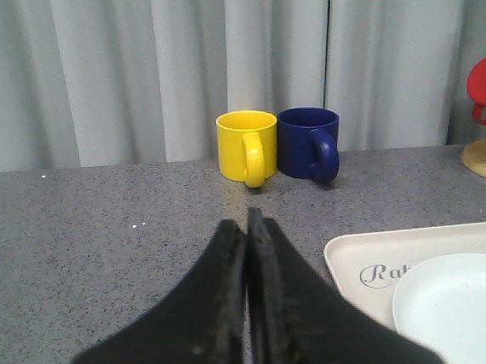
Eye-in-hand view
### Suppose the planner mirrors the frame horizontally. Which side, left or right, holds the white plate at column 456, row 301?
Left.

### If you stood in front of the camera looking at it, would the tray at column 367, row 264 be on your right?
No.

